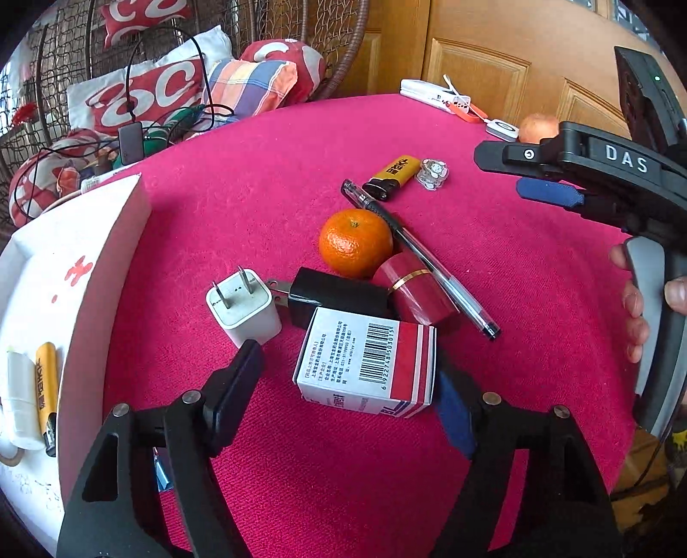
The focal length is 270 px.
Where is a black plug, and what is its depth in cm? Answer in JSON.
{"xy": [335, 296], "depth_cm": 11.2}
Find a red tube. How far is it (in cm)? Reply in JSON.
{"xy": [412, 292], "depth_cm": 11.7}
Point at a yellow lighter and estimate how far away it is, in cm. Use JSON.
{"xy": [393, 172], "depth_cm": 21.0}
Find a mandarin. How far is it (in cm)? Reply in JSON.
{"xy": [355, 243], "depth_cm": 13.5}
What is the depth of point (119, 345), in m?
0.116
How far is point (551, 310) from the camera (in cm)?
14.0
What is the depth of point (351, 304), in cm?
11.0
